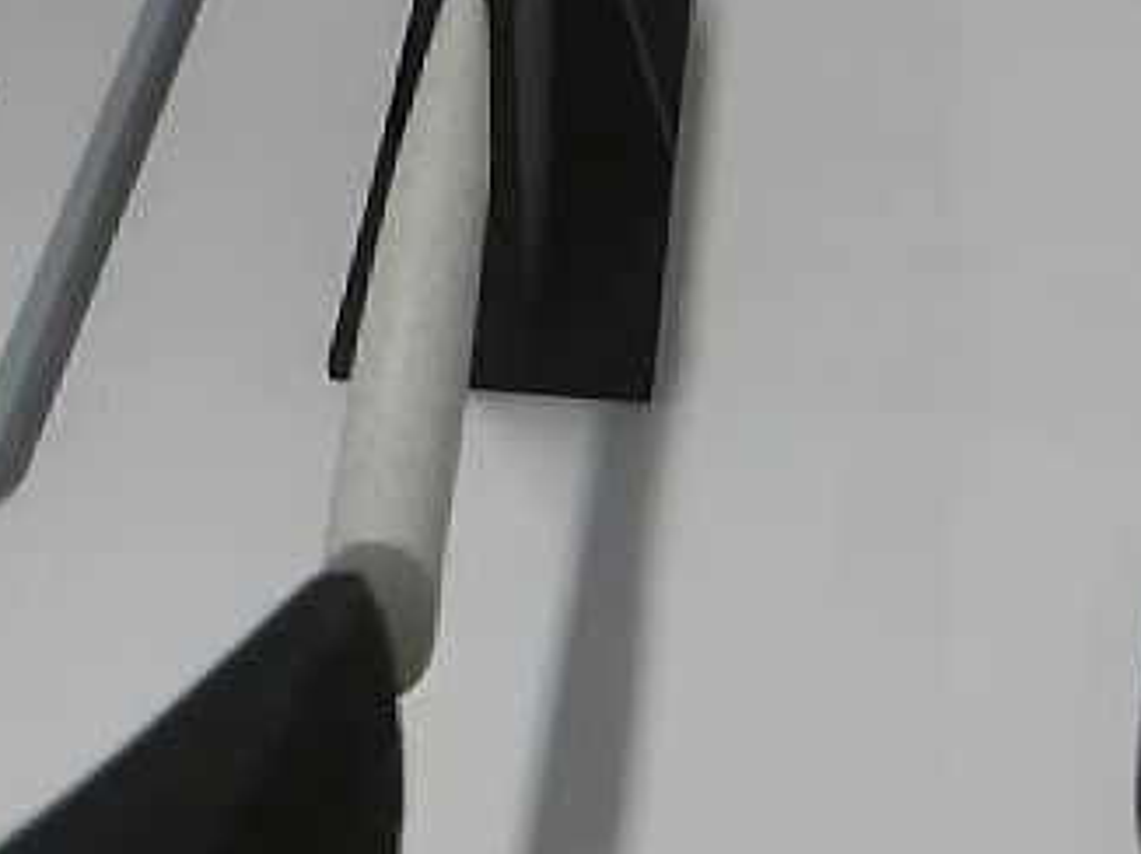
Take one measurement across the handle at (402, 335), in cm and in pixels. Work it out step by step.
Real size ≈ 1.8 cm
Endpoints: (363, 330), (471, 344)
Apparent size = √((471 - 363)² + (344 - 330)²) = 109 px
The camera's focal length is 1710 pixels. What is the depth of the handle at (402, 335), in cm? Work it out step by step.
Distance = focal length · real size / apparent size = 1710 · 1.8 / 109 = 28.2 cm
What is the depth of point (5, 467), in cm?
38.8
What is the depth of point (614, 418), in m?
0.416
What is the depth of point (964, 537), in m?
0.405
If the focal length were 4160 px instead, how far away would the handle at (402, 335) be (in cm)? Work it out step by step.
Distance = focal length · real size / apparent size = 4160 · 1.8 / 109 = 68.7 cm
